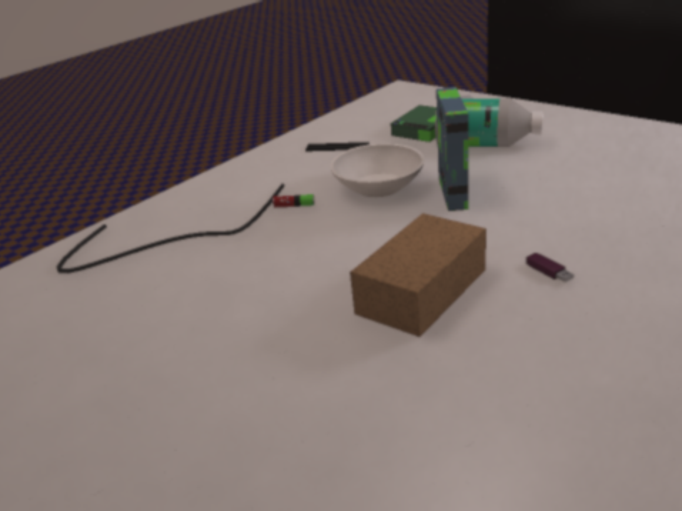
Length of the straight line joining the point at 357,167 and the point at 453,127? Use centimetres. 18.2
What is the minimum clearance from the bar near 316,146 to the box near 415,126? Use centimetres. 4.0
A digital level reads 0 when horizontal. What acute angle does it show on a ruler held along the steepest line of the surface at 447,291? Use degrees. 90
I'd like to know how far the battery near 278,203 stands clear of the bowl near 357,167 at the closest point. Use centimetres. 3.3
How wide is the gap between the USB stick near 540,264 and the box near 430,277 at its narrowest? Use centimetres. 4.0
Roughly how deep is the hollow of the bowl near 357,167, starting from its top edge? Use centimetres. 3.0
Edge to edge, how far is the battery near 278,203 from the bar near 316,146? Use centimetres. 16.2
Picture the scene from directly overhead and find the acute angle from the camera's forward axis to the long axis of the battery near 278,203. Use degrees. 83
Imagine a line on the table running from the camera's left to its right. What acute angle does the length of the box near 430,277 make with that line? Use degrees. 53
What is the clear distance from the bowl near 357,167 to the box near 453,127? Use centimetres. 1.8
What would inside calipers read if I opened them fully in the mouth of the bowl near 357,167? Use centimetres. 11.0
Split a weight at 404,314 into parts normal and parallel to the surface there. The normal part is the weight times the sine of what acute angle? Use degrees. 0
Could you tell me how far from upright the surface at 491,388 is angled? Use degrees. 90
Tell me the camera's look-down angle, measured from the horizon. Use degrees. 31
